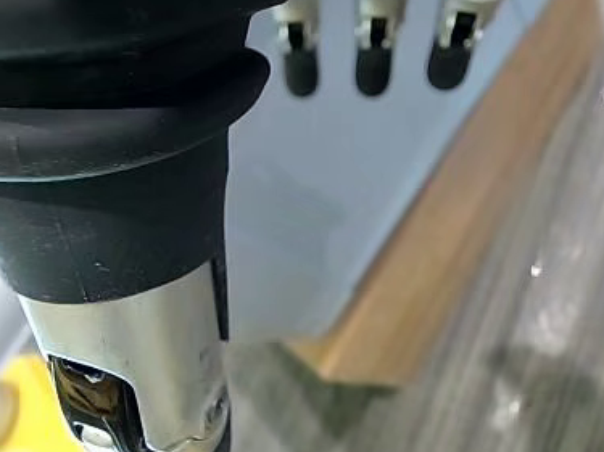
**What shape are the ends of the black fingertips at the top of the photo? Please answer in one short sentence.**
The ends of the black fingertips are rounded.

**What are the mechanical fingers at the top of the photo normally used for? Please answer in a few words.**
Gripping and holding objects

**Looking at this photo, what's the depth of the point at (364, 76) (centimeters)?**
About 17.6 cm.

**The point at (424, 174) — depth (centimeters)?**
About 45.7 cm.

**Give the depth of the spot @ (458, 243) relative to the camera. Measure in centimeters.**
About 56.1 cm.

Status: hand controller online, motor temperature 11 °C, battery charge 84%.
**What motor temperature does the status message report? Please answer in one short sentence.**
The reported motor temperature is 11 °C.

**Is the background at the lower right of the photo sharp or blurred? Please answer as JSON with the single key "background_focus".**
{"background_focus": "blurred"}

